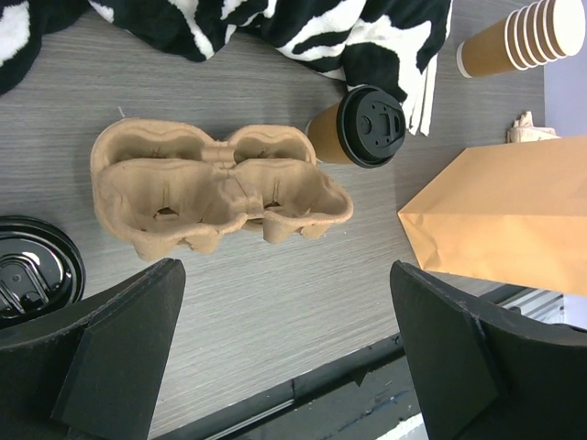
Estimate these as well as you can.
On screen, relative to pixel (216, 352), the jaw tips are higher.
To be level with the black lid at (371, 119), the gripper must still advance 0.24 m.
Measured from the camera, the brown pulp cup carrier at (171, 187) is 0.31 m away.
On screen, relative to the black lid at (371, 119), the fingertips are lower.
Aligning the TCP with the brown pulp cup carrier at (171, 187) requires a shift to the left.
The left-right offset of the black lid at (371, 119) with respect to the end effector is 0.09 m right.
